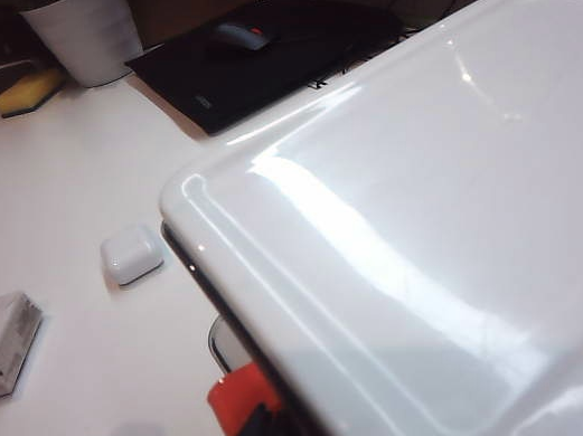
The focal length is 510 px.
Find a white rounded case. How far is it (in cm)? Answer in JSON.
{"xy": [132, 255], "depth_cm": 38.5}
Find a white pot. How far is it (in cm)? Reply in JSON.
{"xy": [83, 30], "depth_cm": 77.3}
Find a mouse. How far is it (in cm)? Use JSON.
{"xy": [238, 36], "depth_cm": 65.7}
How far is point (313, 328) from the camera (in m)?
0.10
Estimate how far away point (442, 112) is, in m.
0.16
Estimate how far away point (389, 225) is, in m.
0.13
